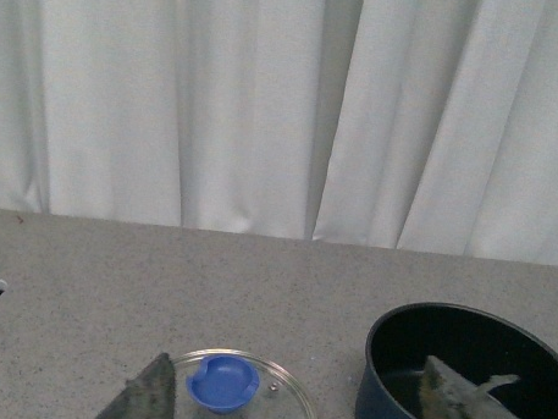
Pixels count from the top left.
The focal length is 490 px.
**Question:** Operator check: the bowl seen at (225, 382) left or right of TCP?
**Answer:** left

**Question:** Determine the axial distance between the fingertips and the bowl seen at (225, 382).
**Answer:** 23.6 cm

